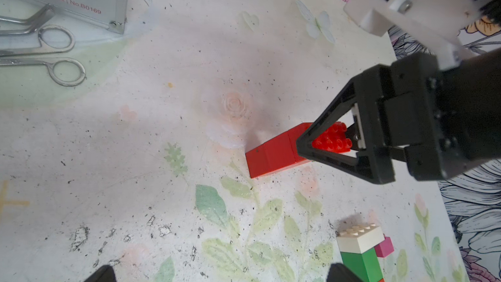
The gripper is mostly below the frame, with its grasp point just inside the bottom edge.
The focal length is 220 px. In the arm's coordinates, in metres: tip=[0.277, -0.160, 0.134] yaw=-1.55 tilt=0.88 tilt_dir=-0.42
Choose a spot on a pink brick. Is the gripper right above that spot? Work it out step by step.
Pink brick: pixel (384, 249)
Where the gripper would land: (161, 250)
Error right in the picture: about 0.314 m
Error up in the picture: about -0.012 m
Picture right, in the arm's axes = (cos(yaw), sin(yaw)) = (cos(-1.55), sin(-1.55)) = (0.021, -1.000)
Picture up, in the arm's axes = (-sin(yaw), cos(yaw)) = (1.000, 0.021)
Move = error right * picture right + error up * picture up = 0.314 * (0.021, -1.000) + (-0.012) * (1.000, 0.021) = (-0.005, -0.314) m
Goal = tip + move = (0.277, -0.160) + (-0.005, -0.314) = (0.272, -0.474) m
Length of the move = sqrt((-0.005)^2 + (-0.314)^2) = 0.314 m
Lined up (within 0.02 m)? 0.314 >= 0.02, so no
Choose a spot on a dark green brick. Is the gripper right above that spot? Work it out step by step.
Dark green brick: pixel (362, 264)
Where the gripper would land: (161, 250)
Error right in the picture: about 0.261 m
Error up in the picture: about -0.026 m
Picture right, in the arm's axes = (cos(yaw), sin(yaw)) = (cos(-1.55), sin(-1.55)) = (0.021, -1.000)
Picture up, in the arm's axes = (-sin(yaw), cos(yaw)) = (1.000, 0.021)
Move = error right * picture right + error up * picture up = 0.261 * (0.021, -1.000) + (-0.026) * (1.000, 0.021) = (-0.021, -0.262) m
Goal = tip + move = (0.277, -0.160) + (-0.021, -0.262) = (0.256, -0.422) m
Length of the move = sqrt((-0.021)^2 + (-0.262)^2) = 0.263 m
Lined up (within 0.02 m)? 0.263 >= 0.02, so no
